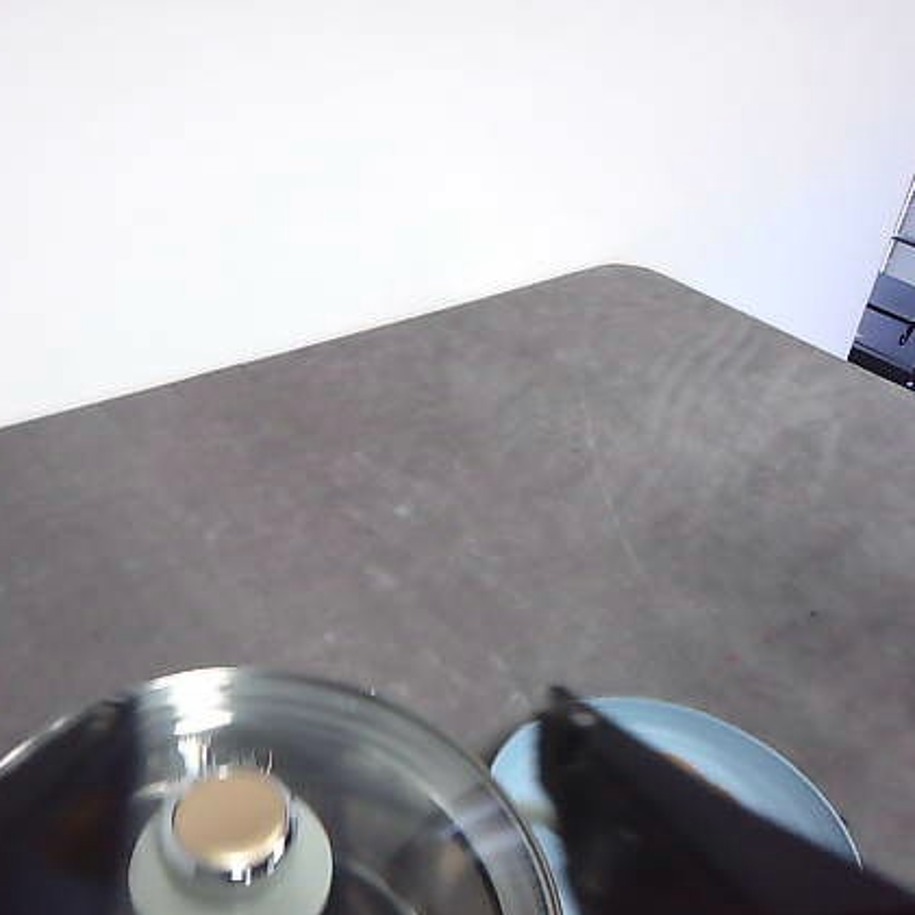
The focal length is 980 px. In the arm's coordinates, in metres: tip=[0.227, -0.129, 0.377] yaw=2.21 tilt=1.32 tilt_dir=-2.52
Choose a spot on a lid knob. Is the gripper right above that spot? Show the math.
Lid knob: pixel (231, 837)
Spot straight below the gripper: below the image
Offset right in the image ~ -0.029 m
Offset up in the image ~ 0.109 m
Image right, in the arm's axes = (cos(yaw), sin(yaw)) = (cos(2.21), sin(2.21)) = (-0.597, 0.803)
Image up, in the arm's axes = (-sin(yaw), cos(yaw)) = (-0.803, -0.597)
Move = offset right * image right + offset up * image up = -0.029 * (-0.597, 0.803) + 0.109 * (-0.803, -0.597) = (-0.070, -0.088) m
New position = tip + move = (0.227, -0.129) + (-0.070, -0.088) = (0.157, -0.217) m
Length of the move = sqrt((-0.070)**2 + (-0.088)**2) = 0.112 m
Lined up (within 0.02 m)? 0.112 >= 0.02, so no
